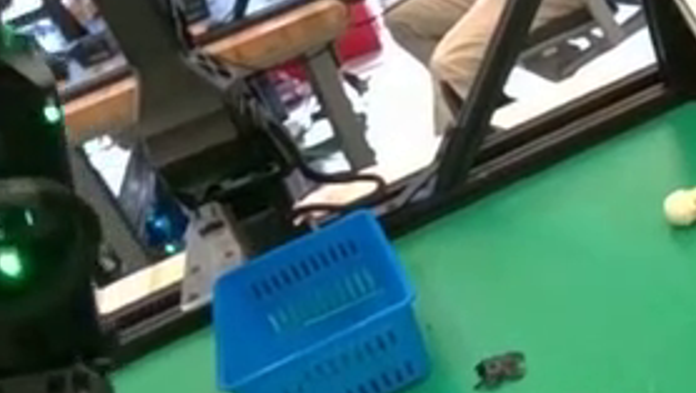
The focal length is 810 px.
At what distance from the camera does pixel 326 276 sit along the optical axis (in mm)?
576

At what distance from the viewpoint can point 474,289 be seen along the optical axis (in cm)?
53.4

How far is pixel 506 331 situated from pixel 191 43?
0.30 m

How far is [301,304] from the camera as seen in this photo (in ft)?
1.90

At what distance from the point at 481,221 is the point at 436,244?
39 millimetres

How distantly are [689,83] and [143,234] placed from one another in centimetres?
157.6

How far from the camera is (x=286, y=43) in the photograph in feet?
6.35

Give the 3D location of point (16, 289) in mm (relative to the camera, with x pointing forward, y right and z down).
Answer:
(350, -126, 38)

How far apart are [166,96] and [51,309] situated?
26.4cm

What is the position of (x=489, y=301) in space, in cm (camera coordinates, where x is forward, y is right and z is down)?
(51.3, 9.0, 6.7)

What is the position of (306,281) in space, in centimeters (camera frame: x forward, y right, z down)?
(57.6, -2.6, 5.9)

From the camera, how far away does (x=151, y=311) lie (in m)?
0.69

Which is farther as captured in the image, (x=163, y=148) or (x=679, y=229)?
(x=163, y=148)

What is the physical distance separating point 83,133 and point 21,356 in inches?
59.71

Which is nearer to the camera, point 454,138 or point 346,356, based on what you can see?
point 346,356

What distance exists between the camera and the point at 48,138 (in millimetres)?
359

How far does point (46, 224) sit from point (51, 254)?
0.01 m

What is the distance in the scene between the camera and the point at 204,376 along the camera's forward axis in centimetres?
58.2

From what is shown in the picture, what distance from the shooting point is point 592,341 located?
429 mm

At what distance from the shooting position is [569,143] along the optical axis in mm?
647

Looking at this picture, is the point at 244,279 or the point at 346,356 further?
the point at 244,279
